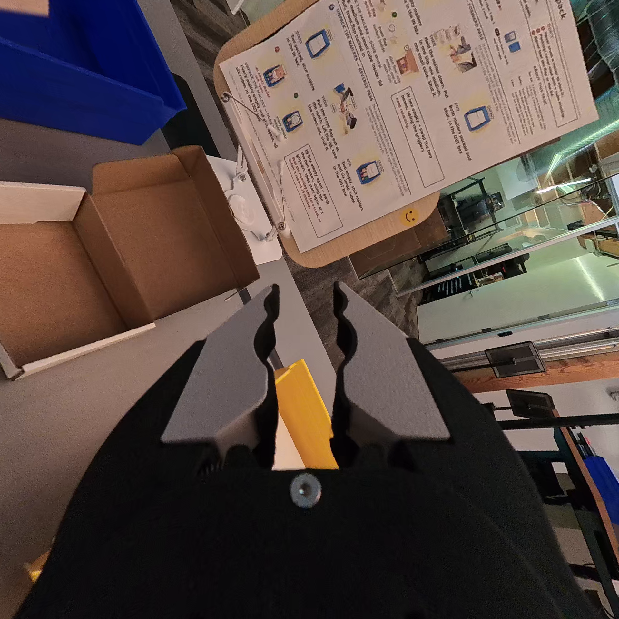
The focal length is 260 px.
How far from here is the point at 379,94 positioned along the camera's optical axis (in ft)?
1.128

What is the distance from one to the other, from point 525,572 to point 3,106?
471 millimetres

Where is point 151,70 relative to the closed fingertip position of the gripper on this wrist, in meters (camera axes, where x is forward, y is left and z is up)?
(0.195, 0.211, 0.307)

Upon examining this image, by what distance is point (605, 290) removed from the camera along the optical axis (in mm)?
3088

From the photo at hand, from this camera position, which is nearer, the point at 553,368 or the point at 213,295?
the point at 213,295

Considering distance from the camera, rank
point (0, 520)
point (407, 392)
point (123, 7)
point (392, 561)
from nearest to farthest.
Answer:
point (392, 561), point (407, 392), point (0, 520), point (123, 7)

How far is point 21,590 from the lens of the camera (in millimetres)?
199

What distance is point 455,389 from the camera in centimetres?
7.5

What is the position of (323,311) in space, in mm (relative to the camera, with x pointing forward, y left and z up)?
(2090, -115, -14)

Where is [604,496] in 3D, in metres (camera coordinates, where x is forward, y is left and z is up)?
(1.423, -1.614, -1.027)

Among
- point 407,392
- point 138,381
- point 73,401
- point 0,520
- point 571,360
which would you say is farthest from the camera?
point 571,360

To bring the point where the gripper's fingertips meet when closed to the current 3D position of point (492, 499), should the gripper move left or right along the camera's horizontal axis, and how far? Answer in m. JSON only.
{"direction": "right", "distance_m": 0.038}

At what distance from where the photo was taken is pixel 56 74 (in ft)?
0.803

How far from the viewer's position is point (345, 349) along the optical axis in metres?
0.108

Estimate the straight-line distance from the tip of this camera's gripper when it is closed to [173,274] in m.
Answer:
0.209

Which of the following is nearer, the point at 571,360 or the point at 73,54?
the point at 73,54

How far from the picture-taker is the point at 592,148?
3780mm

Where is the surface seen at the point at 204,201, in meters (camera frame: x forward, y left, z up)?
(0.308, 0.125, 0.128)

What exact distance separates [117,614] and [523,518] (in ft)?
0.228

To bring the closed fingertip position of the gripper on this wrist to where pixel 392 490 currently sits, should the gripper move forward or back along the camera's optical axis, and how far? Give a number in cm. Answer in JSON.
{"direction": "back", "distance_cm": 10.3}

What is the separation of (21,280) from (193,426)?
1.017 ft

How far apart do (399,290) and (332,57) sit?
4088 mm

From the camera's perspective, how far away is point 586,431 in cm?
389.3

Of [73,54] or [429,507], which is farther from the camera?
[73,54]

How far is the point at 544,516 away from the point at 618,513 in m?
2.311

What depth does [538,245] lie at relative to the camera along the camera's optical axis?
3.059 meters

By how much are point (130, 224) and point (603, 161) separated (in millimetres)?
4580
